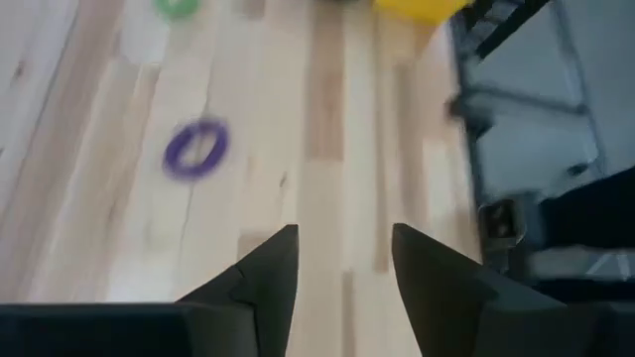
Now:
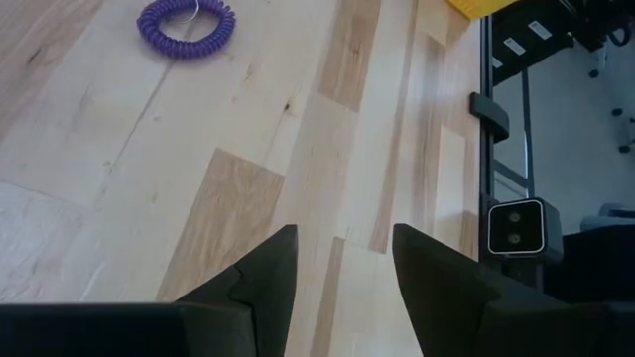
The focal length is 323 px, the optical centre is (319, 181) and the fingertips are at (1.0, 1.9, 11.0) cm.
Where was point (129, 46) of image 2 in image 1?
[163, 180]
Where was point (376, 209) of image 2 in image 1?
[374, 237]
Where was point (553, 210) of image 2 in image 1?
[530, 198]
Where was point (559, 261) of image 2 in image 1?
[541, 240]
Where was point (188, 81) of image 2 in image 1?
[208, 190]
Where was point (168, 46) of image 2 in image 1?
[187, 170]
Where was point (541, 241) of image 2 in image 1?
[521, 229]
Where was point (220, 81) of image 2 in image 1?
[230, 180]
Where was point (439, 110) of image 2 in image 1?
[417, 128]
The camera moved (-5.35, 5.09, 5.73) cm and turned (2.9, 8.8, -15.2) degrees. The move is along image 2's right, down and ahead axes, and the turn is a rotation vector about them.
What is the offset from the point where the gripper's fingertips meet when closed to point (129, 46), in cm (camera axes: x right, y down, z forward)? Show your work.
Same point in image 1: (163, 180)
Lens distortion: small
Corrected for the turn = (163, 180) rotated by (-2.9, -8.8, 15.2) degrees = (102, 145)
Shift in y = 145 − 46 = 99 px
Pixels from centre = 145 − 181 = -36 px
Depth = (focal length × move down − pixels from centre × move ahead) / shift = (323 × 5.09 − (-36) × 5.73) / 99 = (1644.07 − (-206.28)) / 99 = 1850.35 / 99 = 18.7 cm
Right of the camera ≈ -11.2 cm
Down from the camera ≈ -7.9 cm
From the fingertips = (right, down, depth) − fingertips = (-11.2, -7.9, 18.7) − (1.0, 1.9, 11.0) = (-12.2, -9.8, 7.7) cm
Would closing now pinch that exact spot? no
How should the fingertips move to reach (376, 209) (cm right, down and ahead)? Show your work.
Same point in image 1: (374, 237)
Lens distortion: small
Corrected for the turn = (374, 237) rotated by (-2.9, -8.8, 15.2) degrees = (306, 259)
Shift in x = 306 − 376 = -70 px
Pixels from centre = 306 − 319 = -13 px
Depth = (focal length × move right − pixels from centre × move ahead) / shift = (323 × (-5.35) − (-13) × 5.73) / (-70) = (-1728.05 − (-74.49)) / (-70) = -1653.56 / (-70) = 23.6 cm
Right of the camera = (x − centre x) × depth / focal length = (376 − 319) × 23.6 / 323 = 4.2 cm
Down from the camera = (y − centre y) × depth / focal length = (209 − 181) × 23.6 / 323 = 2.0 cm
From the fingertips = (right, down, depth) − fingertips = (4.2, 2.0, 23.6) − (1.0, 1.9, 11.0) = (3.2, 0.1, 12.6) cm
Would closing now pinch that exact spot? no
